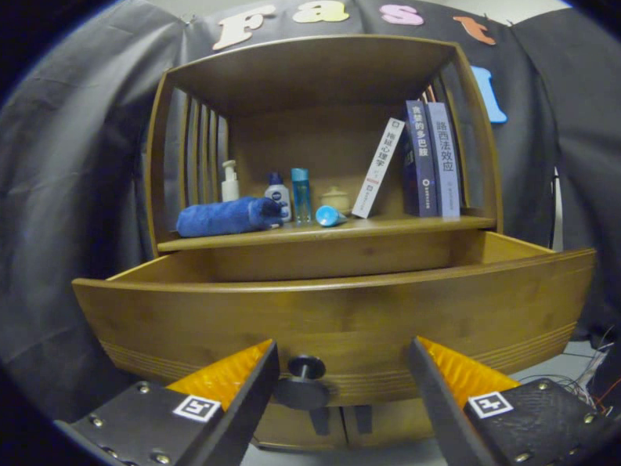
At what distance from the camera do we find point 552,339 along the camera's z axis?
13.5 centimetres

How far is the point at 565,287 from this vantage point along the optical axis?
0.432 ft

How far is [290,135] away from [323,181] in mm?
177

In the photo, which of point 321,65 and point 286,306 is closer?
point 286,306

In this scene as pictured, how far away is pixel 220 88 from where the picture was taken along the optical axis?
18.00 inches

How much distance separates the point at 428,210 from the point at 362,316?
1.149 ft

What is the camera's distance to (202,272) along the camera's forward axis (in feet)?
1.454

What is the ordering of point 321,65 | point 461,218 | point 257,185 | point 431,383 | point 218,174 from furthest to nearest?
point 257,185 → point 218,174 → point 321,65 → point 461,218 → point 431,383

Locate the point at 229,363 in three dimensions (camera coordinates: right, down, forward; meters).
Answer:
(-0.046, 0.077, 0.114)

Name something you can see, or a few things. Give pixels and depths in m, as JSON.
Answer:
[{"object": "blue cup", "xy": [329, 216], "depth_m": 0.368}, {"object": "wooden drawer", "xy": [341, 316], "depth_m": 0.156}, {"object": "tabletop", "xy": [388, 227], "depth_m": 0.329}, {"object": "rolled blue towel", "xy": [227, 216], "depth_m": 0.399}, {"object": "white pump bottle", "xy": [229, 181], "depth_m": 0.588}, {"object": "cabinet", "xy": [317, 159], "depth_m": 0.662}]

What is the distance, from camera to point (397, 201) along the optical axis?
635mm

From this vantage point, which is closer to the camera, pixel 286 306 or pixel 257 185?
pixel 286 306

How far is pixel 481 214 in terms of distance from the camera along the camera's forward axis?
0.340 m

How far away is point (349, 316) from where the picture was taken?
0.155m

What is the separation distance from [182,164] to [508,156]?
0.941 metres

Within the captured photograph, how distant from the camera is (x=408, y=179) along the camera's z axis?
51.8 centimetres

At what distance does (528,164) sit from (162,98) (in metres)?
1.075

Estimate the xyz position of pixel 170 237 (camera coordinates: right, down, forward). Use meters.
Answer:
(-0.246, 0.005, 0.400)
